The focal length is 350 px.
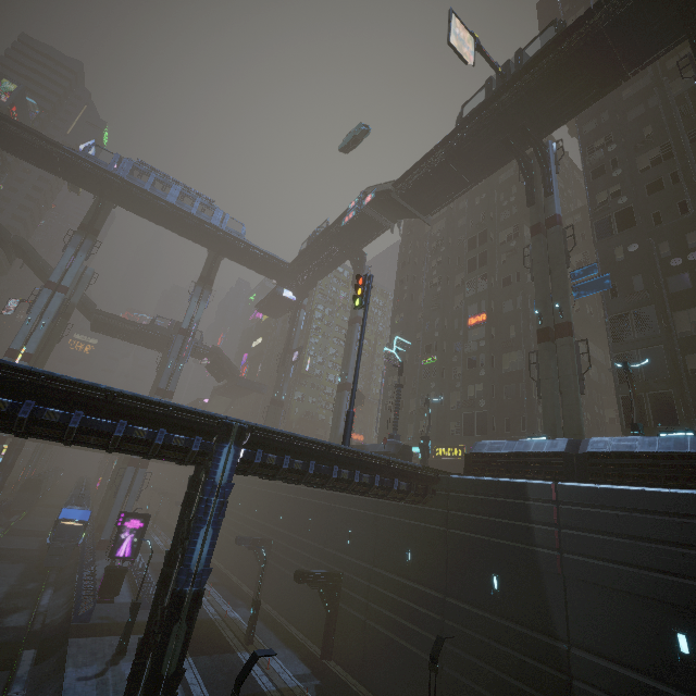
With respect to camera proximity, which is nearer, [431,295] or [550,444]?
[550,444]

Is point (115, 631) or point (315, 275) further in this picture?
point (315, 275)

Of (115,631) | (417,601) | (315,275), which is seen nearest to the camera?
(417,601)

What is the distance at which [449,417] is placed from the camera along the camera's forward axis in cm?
3609

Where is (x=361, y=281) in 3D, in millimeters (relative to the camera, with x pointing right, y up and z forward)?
(814, 4003, 20828)

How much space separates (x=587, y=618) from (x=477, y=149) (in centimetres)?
3155

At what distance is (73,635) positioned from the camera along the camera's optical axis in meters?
20.5

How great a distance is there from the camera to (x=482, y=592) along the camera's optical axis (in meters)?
16.8

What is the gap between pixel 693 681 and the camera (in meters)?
10.8

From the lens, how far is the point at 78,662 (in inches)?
707

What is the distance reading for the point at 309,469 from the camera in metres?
16.2

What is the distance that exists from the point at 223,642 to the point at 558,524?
72.6 feet

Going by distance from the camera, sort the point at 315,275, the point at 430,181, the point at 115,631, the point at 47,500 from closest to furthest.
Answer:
the point at 115,631, the point at 430,181, the point at 315,275, the point at 47,500

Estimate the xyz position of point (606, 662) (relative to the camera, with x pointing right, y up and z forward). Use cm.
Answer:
(921, -1122, 1241)

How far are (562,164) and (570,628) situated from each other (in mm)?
55026

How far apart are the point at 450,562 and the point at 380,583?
18.5 feet

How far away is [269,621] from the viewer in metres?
27.4

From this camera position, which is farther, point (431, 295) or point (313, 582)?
point (431, 295)

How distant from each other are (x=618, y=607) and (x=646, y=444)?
6200 mm

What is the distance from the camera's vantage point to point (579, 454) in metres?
15.8

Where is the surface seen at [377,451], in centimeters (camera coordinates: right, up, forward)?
(231, -801, 2684)

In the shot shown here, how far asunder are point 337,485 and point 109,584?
22.1 m

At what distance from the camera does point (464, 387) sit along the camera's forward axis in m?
33.9
